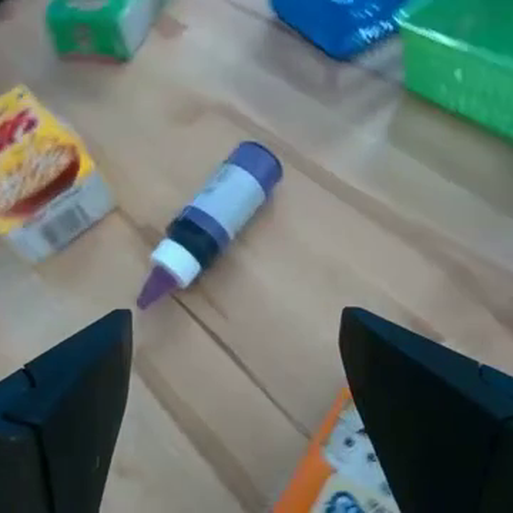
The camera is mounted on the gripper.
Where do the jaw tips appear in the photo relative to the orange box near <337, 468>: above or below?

Above.

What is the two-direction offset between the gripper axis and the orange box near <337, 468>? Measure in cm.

4.1 cm right, then 8.4 cm down.

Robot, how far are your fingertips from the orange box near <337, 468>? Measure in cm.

Approximately 10.3 cm.

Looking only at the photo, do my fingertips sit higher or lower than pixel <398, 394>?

Higher.

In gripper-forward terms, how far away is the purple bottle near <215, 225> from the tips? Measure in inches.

Approximately 6.0 in.

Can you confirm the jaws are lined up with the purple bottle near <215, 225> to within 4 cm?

Yep.

